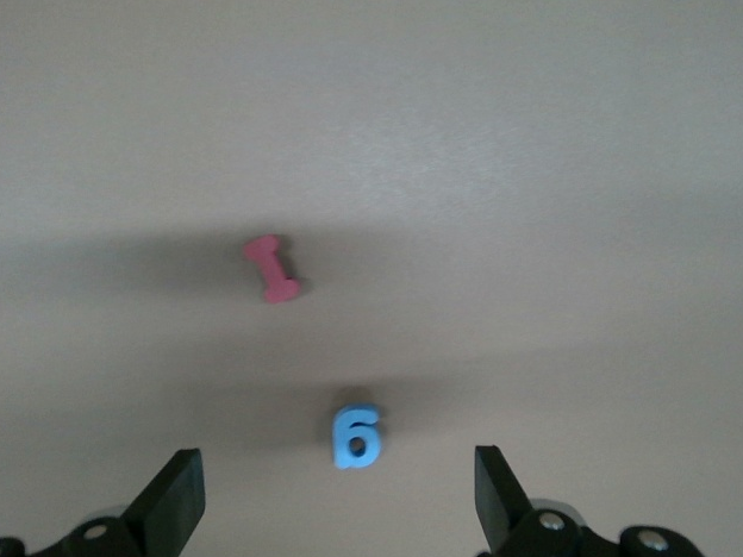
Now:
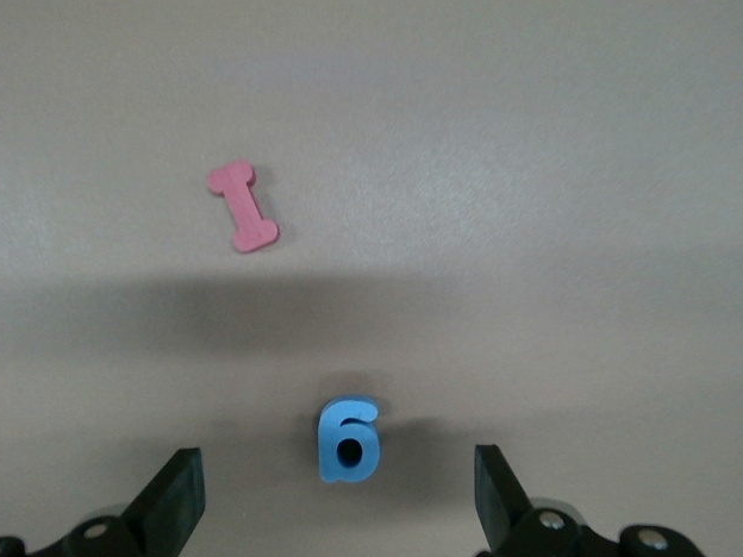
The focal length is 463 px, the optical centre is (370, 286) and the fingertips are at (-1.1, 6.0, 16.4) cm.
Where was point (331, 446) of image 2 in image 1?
[342, 443]
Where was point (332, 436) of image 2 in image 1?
[343, 436]
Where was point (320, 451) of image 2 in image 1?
[334, 447]
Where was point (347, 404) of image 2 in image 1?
[354, 412]
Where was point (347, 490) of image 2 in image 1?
[356, 473]
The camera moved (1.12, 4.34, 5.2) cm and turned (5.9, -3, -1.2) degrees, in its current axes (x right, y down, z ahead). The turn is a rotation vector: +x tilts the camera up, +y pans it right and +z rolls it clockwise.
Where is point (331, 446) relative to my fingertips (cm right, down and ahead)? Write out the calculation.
Match in image 1: (342, 443)
Lens distortion: small
With the camera's turn undone = (342, 443) rotated by (-5.9, 3, 1.2) degrees = (362, 498)
Shift in y = 498 - 446 = 52 px
Pixels from centre = 498 - 286 = 212 px
Depth = (focal length * move down - pixels from centre * move ahead) / shift = (463 * 4.34 - 212 * 5.2) / 52 = (2009.42 - 1102.4) / 52 = 907.02 / 52 = 17.4 cm
Right of the camera = (x - centre x) * depth / focal length = (331 - 370) * 17.4 / 463 = -1.5 cm
Down from the camera = (y - centre y) * depth / focal length = (446 - 286) * 17.4 / 463 = 6.0 cm
From the fingertips = (right, down, depth) - fingertips = (-1.5, 6.0, 17.4) - (-1.1, 6.0, 16.4) = (-0.4, 0.0, 1.0) cm
Between the fingers? maybe
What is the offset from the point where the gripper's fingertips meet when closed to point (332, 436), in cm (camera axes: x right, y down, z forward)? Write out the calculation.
Match in image 1: (343, 436)
Lens distortion: small
With the camera's turn undone = (343, 436) rotated by (-5.9, 3, 1.2) degrees = (363, 490)
Shift in y = 490 - 436 = 54 px
Pixels from centre = 490 - 286 = 204 px
Depth = (focal length * move down - pixels from centre * move ahead) / shift = (463 * 4.34 - 204 * 5.2) / 54 = (2009.42 - 1060.8) / 54 = 948.62 / 54 = 17.6 cm
Right of the camera = (x - centre x) * depth / focal length = (332 - 370) * 17.6 / 463 = -1.4 cm
Down from the camera = (y - centre y) * depth / focal length = (436 - 286) * 17.6 / 463 = 5.7 cm
From the fingertips = (right, down, depth) - fingertips = (-1.4, 5.7, 17.6) - (-1.1, 6.0, 16.4) = (-0.3, -0.3, 1.2) cm
Between the fingers? maybe
